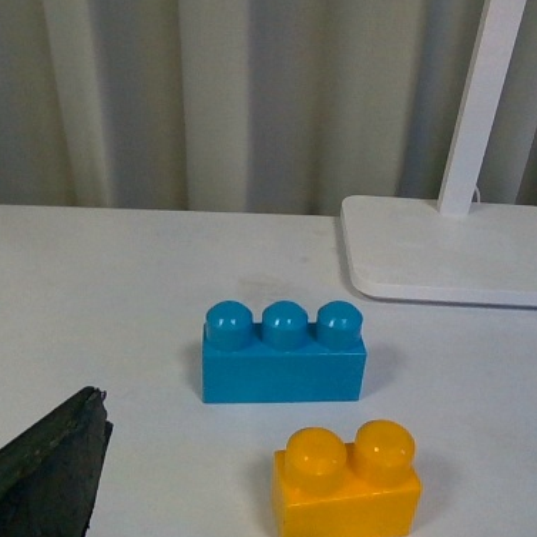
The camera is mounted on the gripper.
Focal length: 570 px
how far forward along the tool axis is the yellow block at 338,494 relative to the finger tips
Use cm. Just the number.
9.4
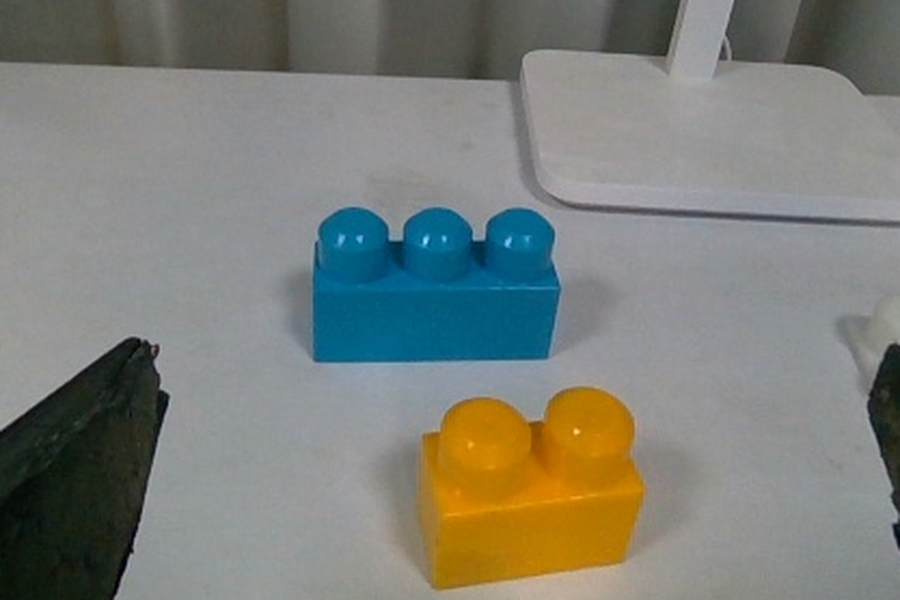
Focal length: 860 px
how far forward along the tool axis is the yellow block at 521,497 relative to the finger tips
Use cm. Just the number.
9.6
